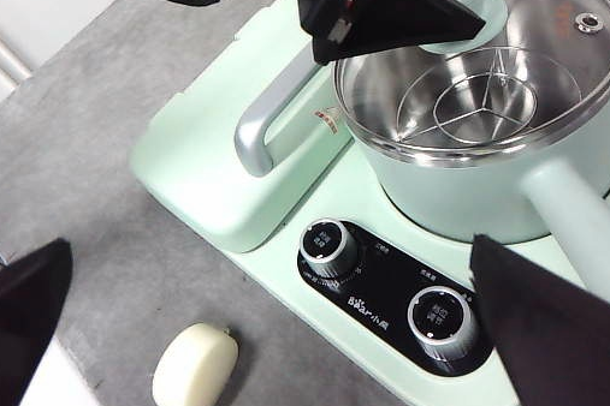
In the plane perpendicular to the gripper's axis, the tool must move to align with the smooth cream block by 51 mm left and 214 mm down.
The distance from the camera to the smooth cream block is 367 mm.
